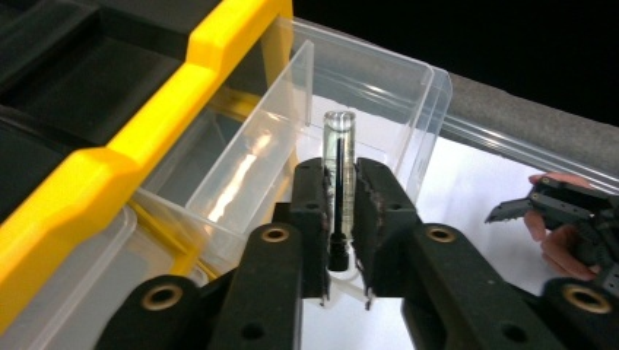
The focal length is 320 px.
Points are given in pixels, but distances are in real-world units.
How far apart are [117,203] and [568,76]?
1.413m

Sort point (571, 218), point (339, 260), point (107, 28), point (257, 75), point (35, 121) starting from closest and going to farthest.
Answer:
point (339, 260) → point (35, 121) → point (107, 28) → point (257, 75) → point (571, 218)

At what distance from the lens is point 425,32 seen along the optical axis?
119.8 cm

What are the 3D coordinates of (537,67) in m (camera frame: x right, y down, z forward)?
(0.806, -0.380, 1.109)

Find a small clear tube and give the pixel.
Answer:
(339,139)

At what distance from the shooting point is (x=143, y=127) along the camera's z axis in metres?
0.122

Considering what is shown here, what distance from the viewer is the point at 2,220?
94mm

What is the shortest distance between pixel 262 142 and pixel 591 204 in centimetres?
31.5

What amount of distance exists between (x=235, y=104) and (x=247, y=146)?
105mm

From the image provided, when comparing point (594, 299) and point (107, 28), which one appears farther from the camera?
point (107, 28)

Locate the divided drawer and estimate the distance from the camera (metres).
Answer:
[409, 95], 0.177 metres

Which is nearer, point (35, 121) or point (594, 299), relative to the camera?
point (594, 299)

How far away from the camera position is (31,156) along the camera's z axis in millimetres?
105

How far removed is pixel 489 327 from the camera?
4.8 centimetres

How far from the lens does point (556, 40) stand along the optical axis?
3.291 feet

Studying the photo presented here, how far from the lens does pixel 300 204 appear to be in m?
0.081

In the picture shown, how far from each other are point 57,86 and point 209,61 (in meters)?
0.064

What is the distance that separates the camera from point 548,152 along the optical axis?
117.6cm

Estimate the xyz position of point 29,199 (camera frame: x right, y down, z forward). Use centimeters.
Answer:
(-8.7, 0.7, 9.7)
